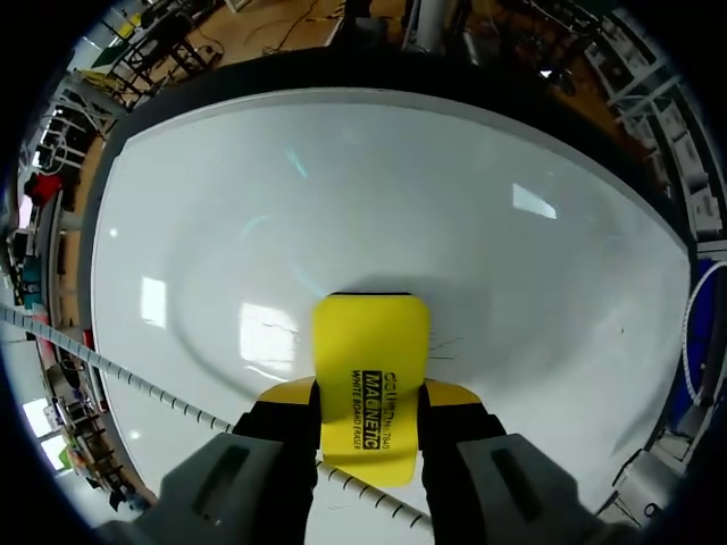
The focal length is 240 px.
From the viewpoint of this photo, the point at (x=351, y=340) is 9.1 cm away.
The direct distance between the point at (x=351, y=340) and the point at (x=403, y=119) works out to 12.9 cm.
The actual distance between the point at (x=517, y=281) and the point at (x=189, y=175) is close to 23.7 cm.
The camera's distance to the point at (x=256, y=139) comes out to 12.8 cm.
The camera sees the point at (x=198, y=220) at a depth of 13.0 cm.
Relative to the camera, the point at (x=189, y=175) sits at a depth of 13.1 cm.
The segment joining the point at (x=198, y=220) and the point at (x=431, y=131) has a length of 16.3 cm.
